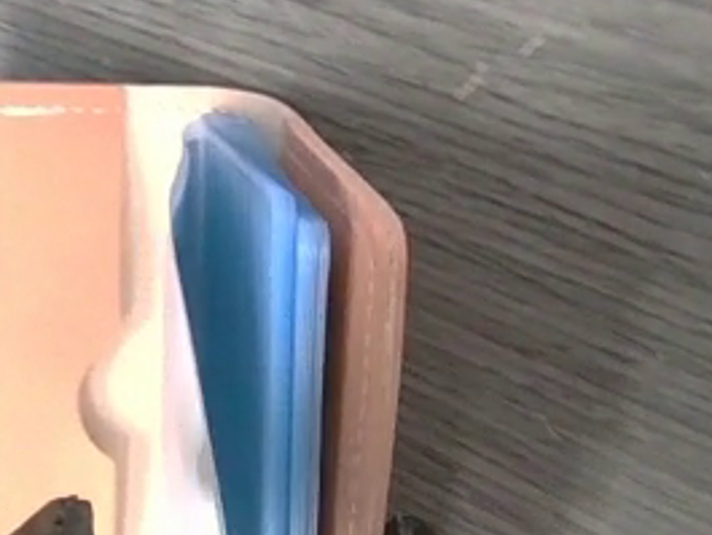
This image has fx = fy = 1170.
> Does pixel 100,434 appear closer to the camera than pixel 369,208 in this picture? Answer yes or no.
no
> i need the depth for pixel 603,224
approximately 16.8 centimeters
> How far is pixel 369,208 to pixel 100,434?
approximately 8.7 centimeters
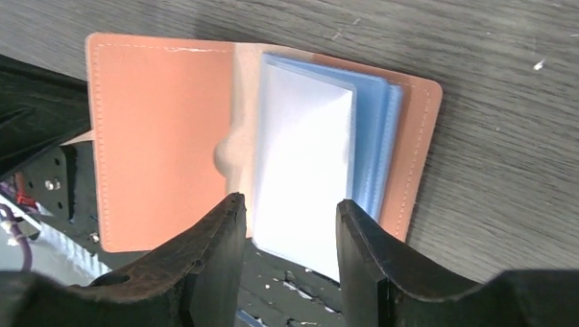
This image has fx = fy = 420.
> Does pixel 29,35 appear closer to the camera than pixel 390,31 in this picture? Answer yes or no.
no
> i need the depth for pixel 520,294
approximately 3.3 centimeters
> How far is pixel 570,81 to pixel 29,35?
approximately 33.4 centimeters
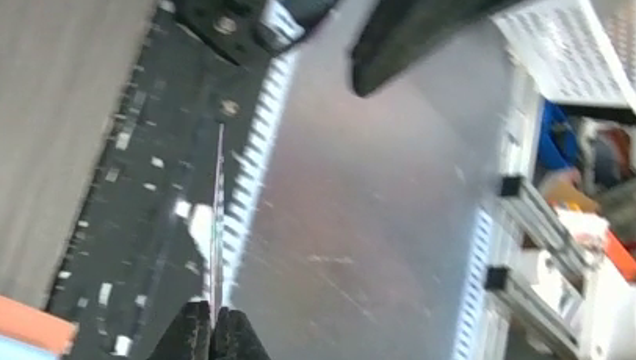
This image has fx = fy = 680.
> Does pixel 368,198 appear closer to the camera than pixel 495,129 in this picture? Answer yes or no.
yes
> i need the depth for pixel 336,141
approximately 57.2 centimeters
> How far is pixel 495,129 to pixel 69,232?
approximately 59.3 centimeters
